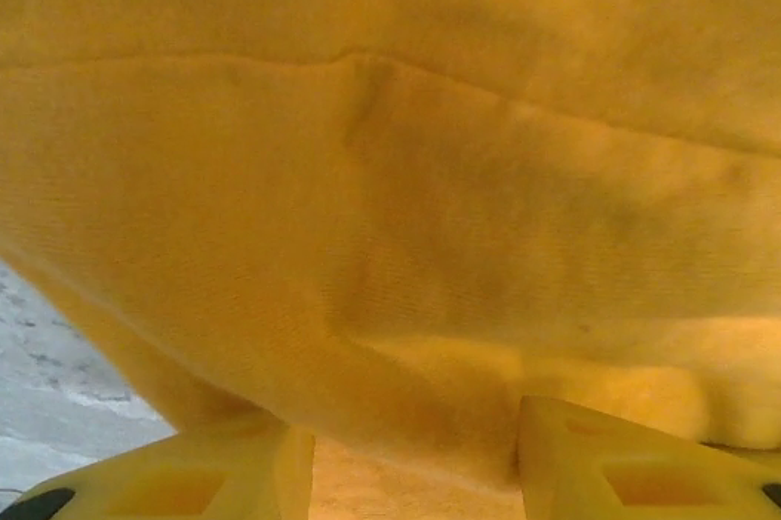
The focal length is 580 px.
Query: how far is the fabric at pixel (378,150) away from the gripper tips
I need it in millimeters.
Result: From the end effector fingertips to the fabric at pixel (378,150) it is 48 millimeters.
